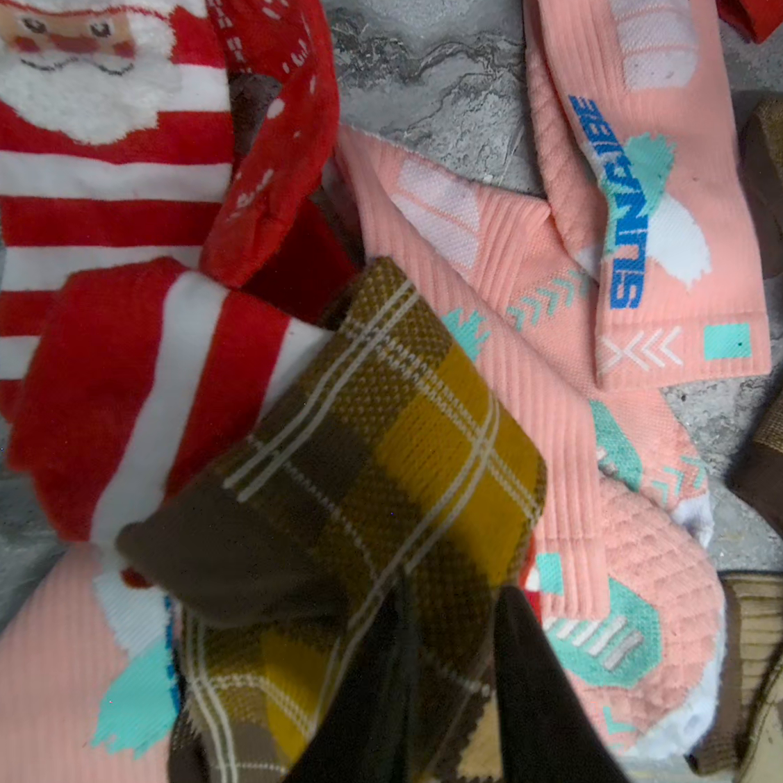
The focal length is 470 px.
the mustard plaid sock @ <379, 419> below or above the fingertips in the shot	above
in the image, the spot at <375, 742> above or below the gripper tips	below
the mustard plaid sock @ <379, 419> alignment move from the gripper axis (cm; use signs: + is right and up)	-1.8, 2.8
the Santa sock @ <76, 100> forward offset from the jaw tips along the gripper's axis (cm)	10.9
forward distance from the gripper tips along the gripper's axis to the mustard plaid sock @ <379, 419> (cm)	2.6
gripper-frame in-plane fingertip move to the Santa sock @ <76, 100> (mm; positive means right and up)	-126, 88
